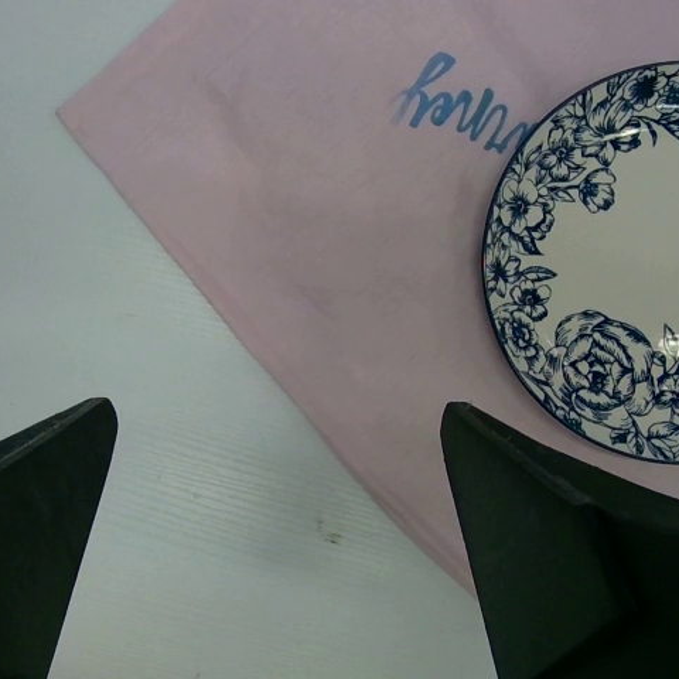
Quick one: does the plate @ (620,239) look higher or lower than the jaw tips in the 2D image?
higher

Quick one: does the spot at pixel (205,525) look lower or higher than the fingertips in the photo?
lower

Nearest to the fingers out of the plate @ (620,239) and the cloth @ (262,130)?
cloth

